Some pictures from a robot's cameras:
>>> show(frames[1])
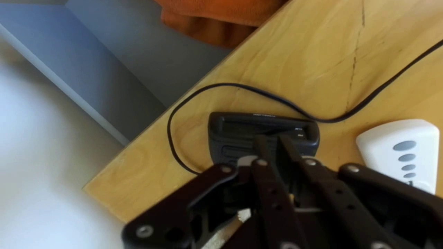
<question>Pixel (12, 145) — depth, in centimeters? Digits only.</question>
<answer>32.1</answer>
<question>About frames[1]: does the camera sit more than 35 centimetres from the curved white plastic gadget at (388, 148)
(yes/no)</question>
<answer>No</answer>
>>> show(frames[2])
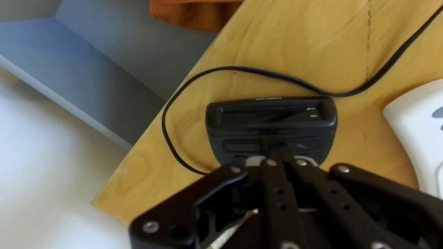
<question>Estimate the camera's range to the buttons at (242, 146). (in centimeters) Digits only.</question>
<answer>19.3</answer>
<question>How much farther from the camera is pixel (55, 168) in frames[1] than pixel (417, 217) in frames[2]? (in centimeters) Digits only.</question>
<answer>25.2</answer>
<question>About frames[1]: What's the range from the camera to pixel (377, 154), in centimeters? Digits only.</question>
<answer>22.4</answer>
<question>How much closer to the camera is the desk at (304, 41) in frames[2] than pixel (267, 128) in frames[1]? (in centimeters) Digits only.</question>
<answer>4.3</answer>
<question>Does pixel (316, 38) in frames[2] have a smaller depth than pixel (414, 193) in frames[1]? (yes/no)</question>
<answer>No</answer>
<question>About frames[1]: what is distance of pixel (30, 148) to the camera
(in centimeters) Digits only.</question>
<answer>33.5</answer>
